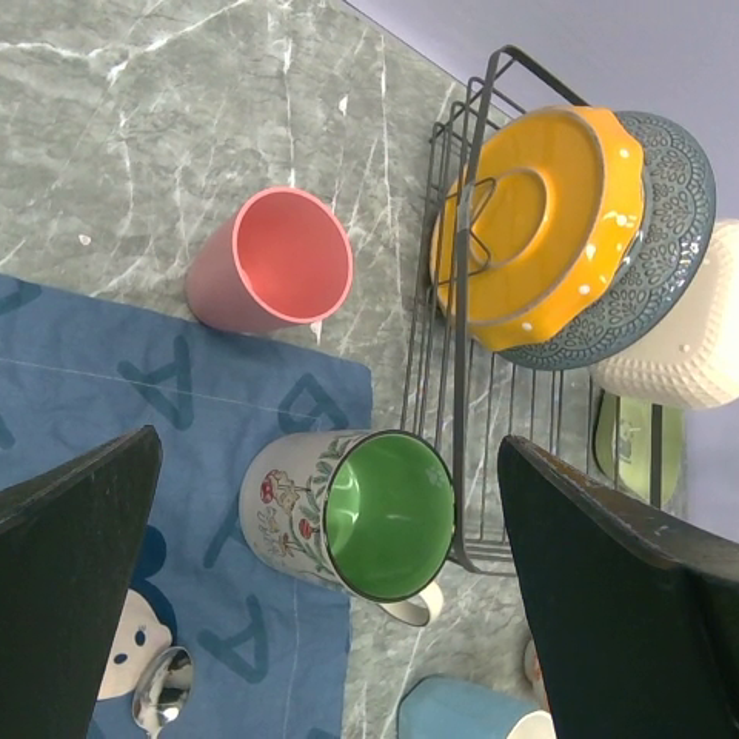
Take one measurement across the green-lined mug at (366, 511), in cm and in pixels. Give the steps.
Actual size ≈ 14.3 cm
Opposite edges: (251, 463), (450, 546)
Size in the image = √((450 - 251)² + (546 - 463)²) = 216 px
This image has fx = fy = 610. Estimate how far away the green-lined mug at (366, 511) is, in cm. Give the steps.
Distance from the camera = focal length · actual size / size in the image = 610 · 14.3 / 216 = 40.4 cm
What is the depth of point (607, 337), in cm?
43.2
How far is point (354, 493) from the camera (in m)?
0.446
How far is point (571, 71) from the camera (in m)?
0.595
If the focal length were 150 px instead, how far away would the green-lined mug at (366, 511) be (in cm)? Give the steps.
Distance from the camera = focal length · actual size / size in the image = 150 · 14.3 / 216 = 9.9 cm
